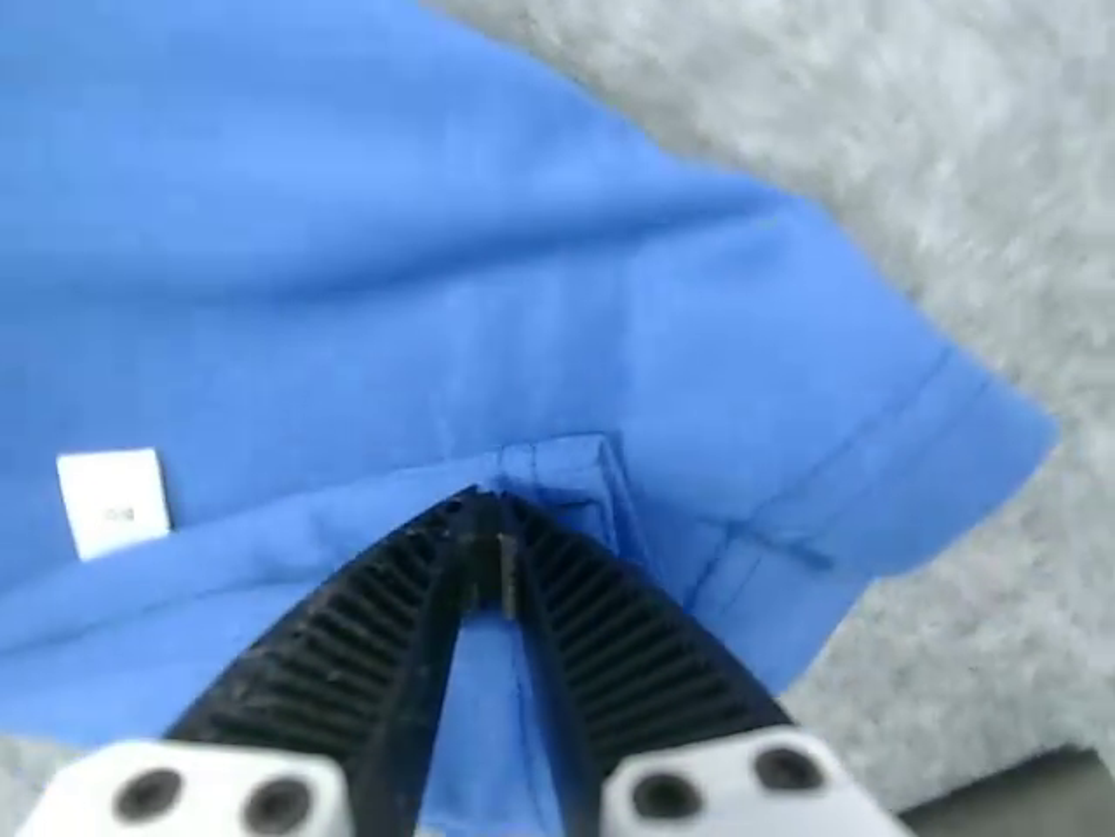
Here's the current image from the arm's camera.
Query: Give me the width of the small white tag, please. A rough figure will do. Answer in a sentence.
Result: The small white tag is approximately 2cm in width.
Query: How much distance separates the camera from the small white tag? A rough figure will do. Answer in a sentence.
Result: Measured from the camera, the small white tag is 14cm away.
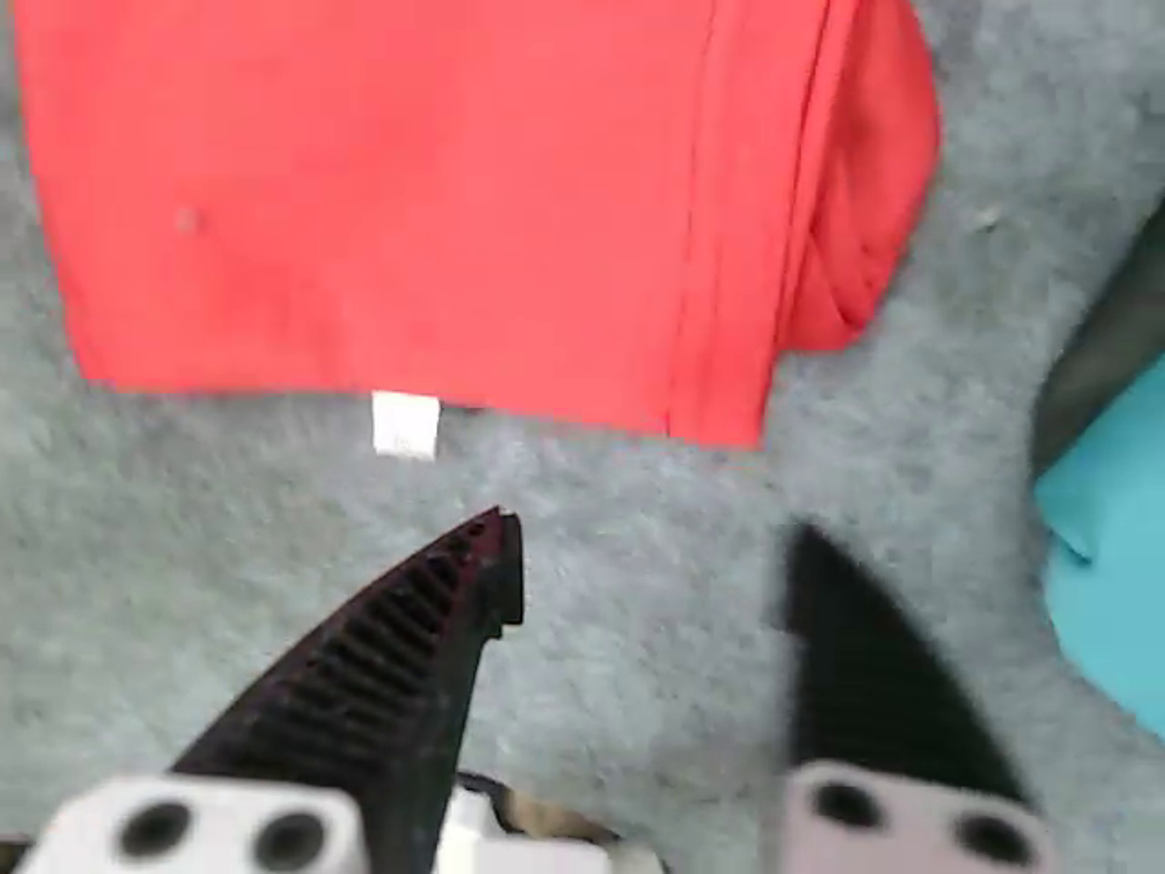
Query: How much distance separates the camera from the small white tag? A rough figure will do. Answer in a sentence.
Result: Measured from the camera, the small white tag is 20cm away.
